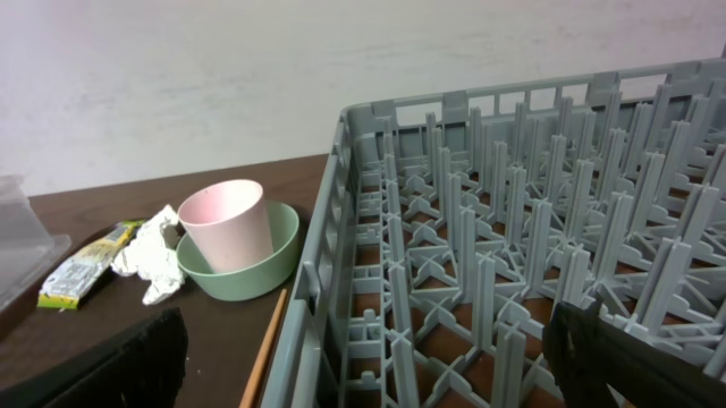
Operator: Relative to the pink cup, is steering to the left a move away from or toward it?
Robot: toward
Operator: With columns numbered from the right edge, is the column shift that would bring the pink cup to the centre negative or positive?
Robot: negative
